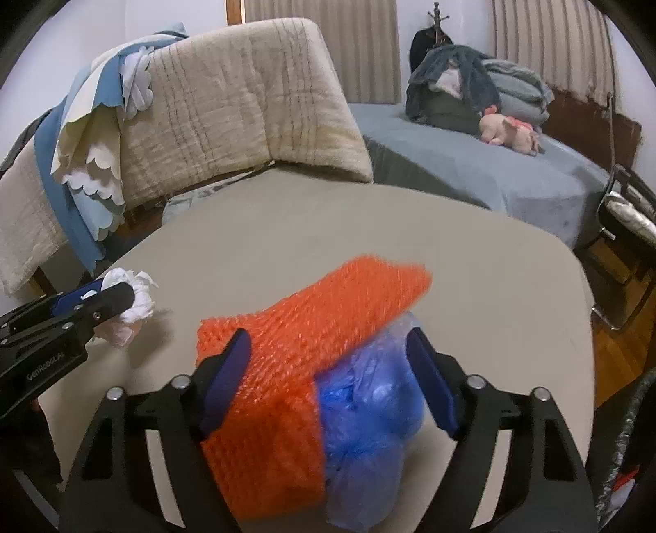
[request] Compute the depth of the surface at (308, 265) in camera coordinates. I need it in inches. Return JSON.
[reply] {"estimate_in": 9.3}
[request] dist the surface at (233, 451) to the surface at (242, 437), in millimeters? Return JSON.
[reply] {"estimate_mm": 8}
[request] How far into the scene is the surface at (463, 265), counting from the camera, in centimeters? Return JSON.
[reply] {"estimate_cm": 22.2}
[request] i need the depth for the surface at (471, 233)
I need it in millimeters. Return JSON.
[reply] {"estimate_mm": 257}
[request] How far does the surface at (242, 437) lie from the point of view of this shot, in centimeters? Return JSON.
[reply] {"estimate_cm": 8.4}
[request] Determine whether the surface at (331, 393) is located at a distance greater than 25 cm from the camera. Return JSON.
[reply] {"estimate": false}
